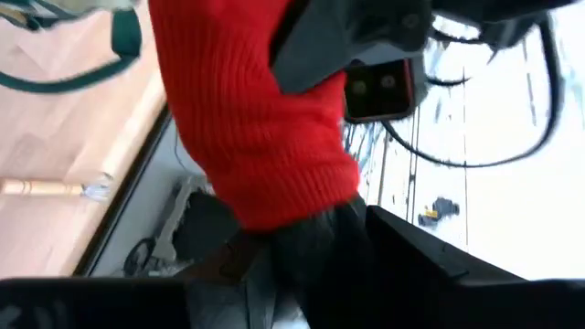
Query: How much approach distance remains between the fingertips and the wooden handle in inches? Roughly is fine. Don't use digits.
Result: Seven inches
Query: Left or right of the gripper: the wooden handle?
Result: Left
